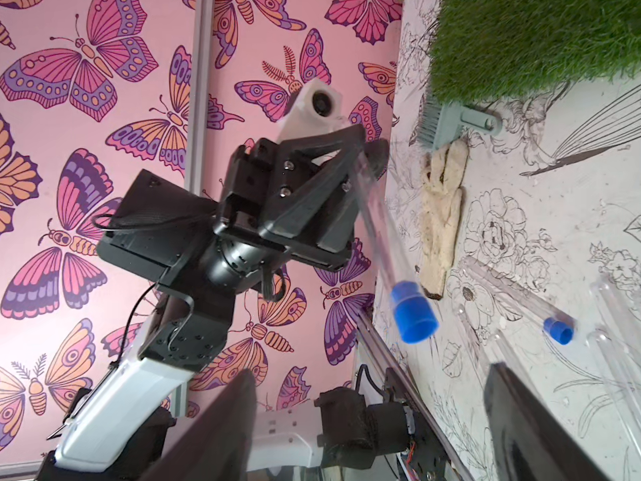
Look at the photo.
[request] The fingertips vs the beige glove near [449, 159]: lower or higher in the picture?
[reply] lower
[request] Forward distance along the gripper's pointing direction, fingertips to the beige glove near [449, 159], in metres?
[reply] around 0.376 metres
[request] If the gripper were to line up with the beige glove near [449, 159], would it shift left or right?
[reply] right
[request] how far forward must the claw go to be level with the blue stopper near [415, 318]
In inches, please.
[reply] around 1.3 inches
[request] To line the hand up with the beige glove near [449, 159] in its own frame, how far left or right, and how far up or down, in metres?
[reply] right 0.102 metres, then down 0.080 metres
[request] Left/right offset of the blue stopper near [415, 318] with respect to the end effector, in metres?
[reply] right 0.016 metres
